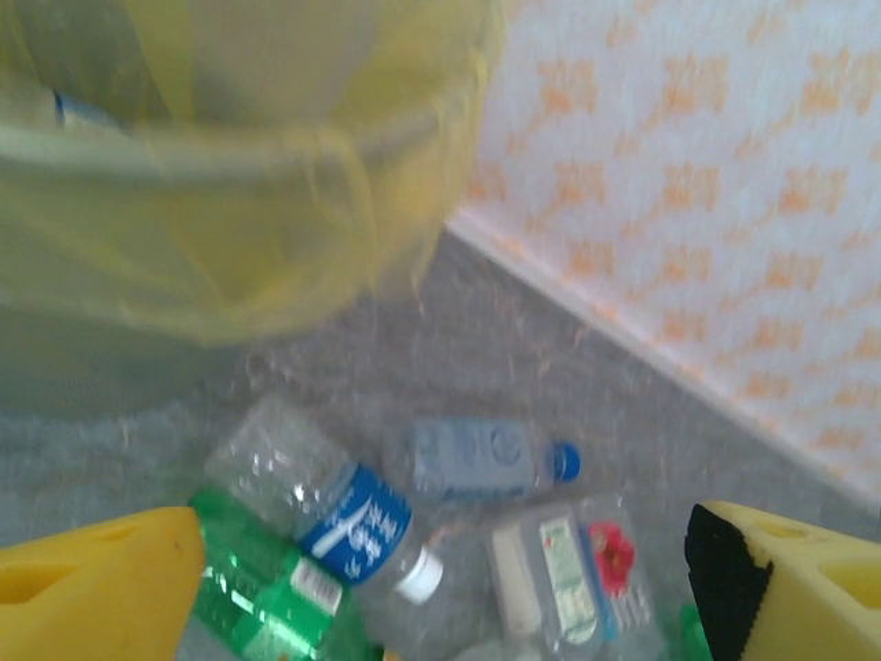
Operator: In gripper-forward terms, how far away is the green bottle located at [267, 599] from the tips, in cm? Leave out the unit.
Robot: 12.0
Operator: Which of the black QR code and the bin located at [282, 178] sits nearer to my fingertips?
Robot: bin
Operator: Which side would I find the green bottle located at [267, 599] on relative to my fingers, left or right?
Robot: left
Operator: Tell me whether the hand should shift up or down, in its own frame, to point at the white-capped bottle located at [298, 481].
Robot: down
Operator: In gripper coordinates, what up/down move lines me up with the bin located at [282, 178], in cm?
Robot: up: 5.0
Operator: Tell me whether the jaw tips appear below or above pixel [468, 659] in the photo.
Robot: above
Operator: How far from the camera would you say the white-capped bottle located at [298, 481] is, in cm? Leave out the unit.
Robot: 31.1
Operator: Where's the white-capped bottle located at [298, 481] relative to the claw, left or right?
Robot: left
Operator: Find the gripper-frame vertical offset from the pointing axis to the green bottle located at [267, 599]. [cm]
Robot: down: 17.5
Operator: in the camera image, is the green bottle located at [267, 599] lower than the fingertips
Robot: yes
